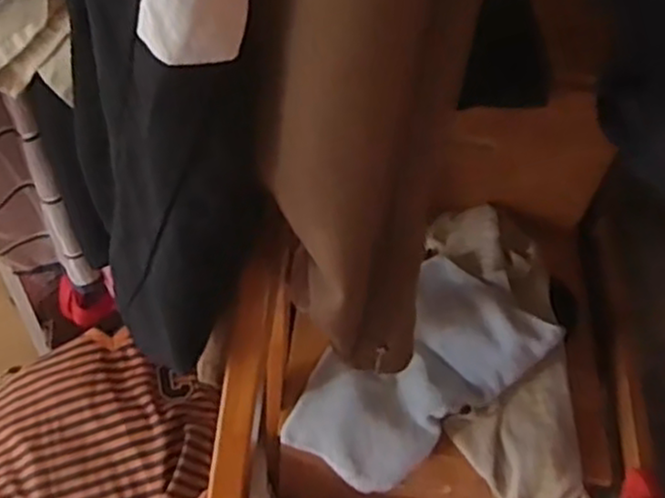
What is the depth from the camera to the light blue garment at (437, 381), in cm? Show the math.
Edge pixels: (322, 458), (507, 290)
Physical size parallel to the image plane: about 30.7 cm
Size in pixels = sqrt((507 - 322)^2 + (458 - 290)^2) = 250 px
Focal length: about 730 px
Distance from the camera = focal length * physical size / size in pixels = 730 * 30.7 / 250 = 89.6 cm
